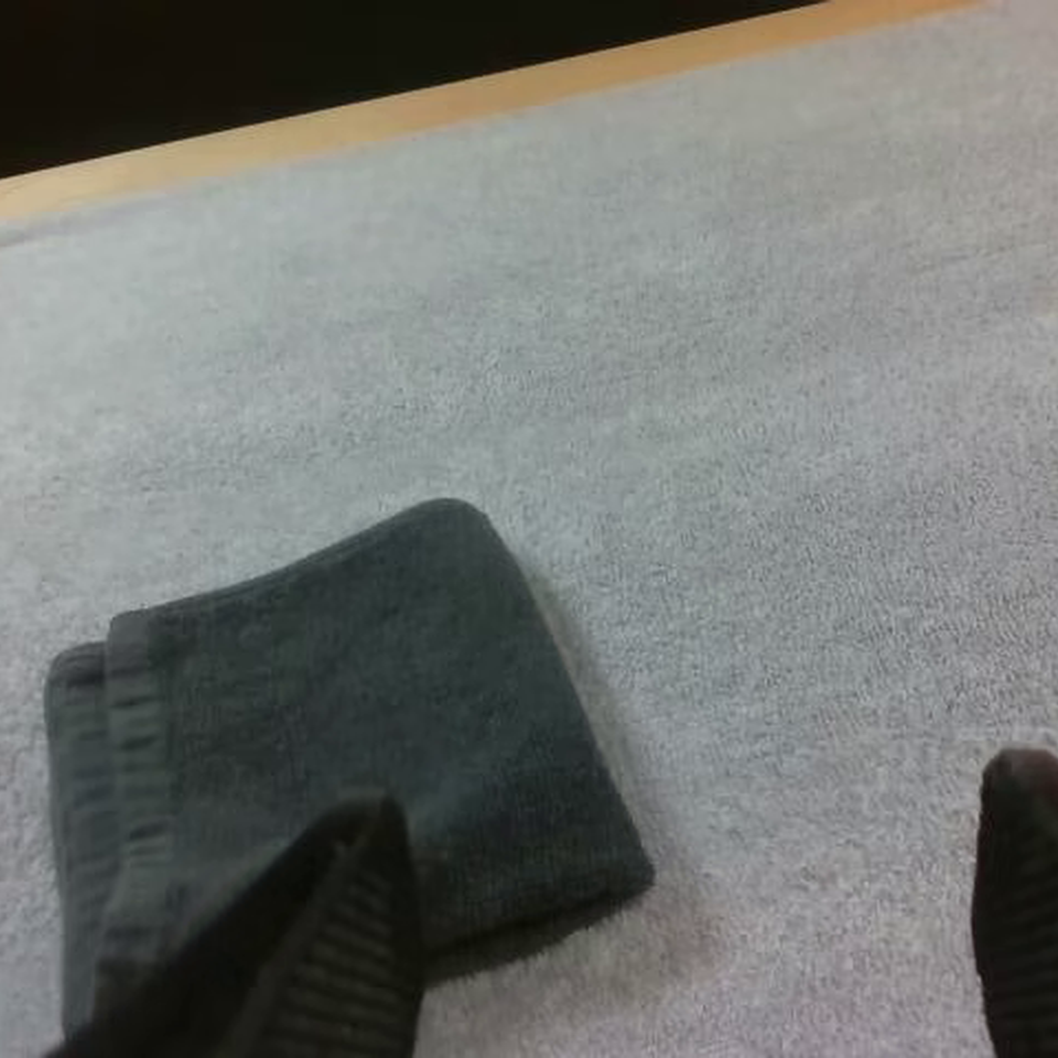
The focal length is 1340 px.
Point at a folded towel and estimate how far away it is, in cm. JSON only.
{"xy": [325, 739], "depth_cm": 36.4}
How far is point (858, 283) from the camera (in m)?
0.506
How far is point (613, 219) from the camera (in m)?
0.565
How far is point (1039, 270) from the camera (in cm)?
49.2
